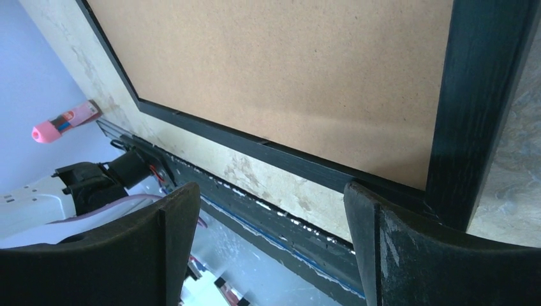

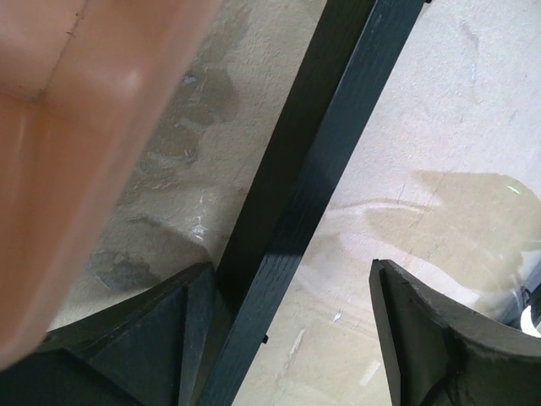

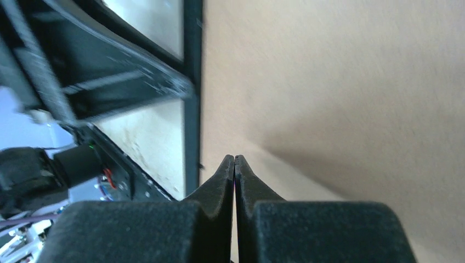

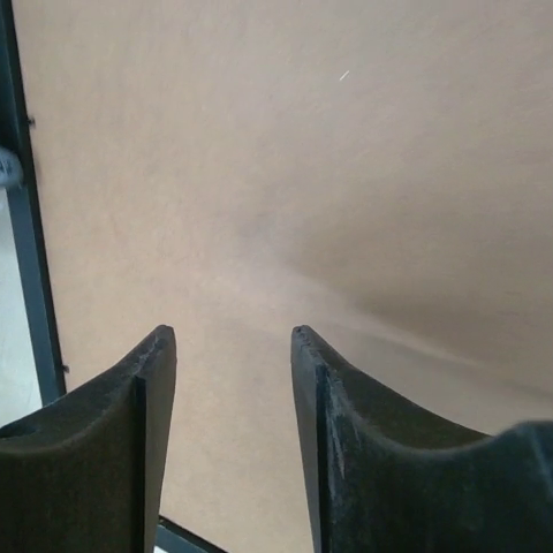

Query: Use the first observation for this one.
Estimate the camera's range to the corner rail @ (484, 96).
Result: approx. 95 millimetres
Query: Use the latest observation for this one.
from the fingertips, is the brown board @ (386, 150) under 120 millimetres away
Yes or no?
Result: yes
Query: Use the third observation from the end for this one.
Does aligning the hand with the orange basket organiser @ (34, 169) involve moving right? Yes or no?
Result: no
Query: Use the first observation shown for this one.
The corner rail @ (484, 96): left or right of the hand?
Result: right
